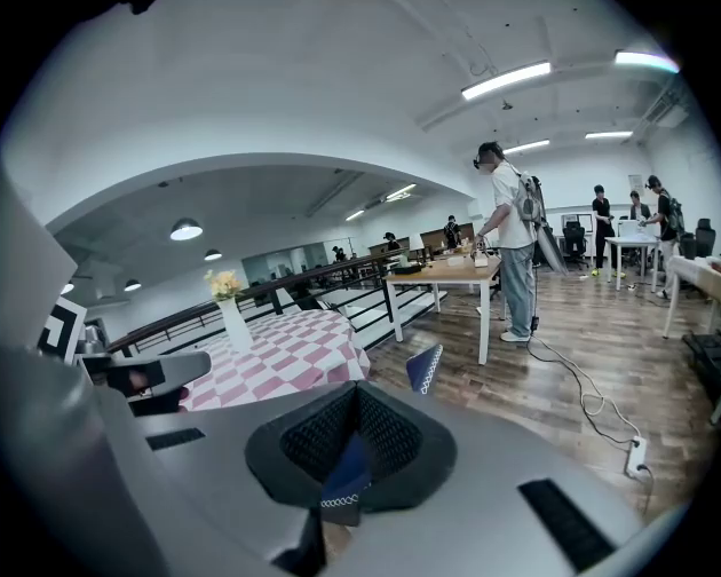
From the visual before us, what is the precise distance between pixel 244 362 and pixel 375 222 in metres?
6.404

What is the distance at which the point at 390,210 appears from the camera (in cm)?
608.9

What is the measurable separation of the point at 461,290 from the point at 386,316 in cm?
193.4

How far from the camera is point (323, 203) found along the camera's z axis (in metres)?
5.295

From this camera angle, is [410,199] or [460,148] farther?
[410,199]

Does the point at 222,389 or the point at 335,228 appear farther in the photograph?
the point at 335,228

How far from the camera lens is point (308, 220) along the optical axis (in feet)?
19.507

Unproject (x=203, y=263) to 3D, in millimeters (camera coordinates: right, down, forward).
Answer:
(-4505, -752, 3951)

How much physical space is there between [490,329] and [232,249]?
6.195 meters

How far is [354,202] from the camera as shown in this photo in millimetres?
6029

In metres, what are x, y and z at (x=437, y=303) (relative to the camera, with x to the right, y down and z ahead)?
(1.136, 0.222, 2.428)

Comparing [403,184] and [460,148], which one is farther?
[403,184]

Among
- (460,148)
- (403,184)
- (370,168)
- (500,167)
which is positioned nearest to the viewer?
(500,167)

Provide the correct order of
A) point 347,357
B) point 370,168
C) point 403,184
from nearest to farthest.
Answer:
point 347,357 < point 370,168 < point 403,184

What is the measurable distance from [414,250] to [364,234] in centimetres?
472.0

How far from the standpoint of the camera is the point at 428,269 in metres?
1.636

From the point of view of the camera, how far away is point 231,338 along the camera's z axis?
0.637 metres

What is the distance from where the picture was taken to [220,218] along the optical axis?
3927mm

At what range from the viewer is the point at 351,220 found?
6361 mm

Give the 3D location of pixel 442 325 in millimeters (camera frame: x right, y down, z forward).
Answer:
(1027, 461, 2036)

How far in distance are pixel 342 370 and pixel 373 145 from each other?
2727mm

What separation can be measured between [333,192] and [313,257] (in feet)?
7.470

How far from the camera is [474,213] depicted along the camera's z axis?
481.3 centimetres
